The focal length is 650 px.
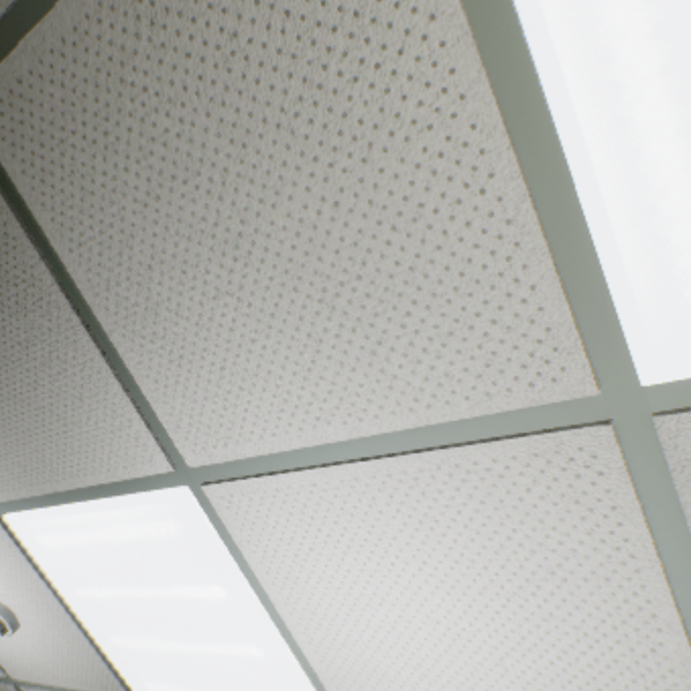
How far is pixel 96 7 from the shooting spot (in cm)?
110

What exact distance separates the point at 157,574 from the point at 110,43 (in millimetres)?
1431

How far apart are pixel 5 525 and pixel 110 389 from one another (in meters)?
1.02

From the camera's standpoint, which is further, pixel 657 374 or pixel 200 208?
pixel 200 208

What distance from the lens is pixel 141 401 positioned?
1.54 meters

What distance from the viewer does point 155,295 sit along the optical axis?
135 cm

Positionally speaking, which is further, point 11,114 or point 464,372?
point 11,114

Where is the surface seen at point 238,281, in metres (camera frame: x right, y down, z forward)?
(-0.21, -0.12, 1.25)

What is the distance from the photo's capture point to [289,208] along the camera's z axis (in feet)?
3.76

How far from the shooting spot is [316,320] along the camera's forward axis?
123 cm

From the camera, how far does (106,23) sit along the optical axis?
3.64ft

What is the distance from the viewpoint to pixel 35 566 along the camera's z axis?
2187 millimetres

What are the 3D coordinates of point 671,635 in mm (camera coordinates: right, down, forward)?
(593, 545, 1270)

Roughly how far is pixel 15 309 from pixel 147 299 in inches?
17.3

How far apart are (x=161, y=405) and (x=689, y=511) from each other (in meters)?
1.06

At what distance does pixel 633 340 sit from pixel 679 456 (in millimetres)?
214

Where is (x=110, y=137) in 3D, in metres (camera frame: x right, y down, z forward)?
(-0.45, -0.39, 1.21)

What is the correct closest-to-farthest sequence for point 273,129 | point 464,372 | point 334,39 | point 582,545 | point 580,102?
point 580,102 < point 334,39 < point 273,129 < point 464,372 < point 582,545

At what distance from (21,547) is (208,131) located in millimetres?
1779

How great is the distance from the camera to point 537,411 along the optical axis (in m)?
1.17

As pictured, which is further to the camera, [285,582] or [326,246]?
[285,582]

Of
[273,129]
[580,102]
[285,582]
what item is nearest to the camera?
[580,102]

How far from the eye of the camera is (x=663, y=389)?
1.08m
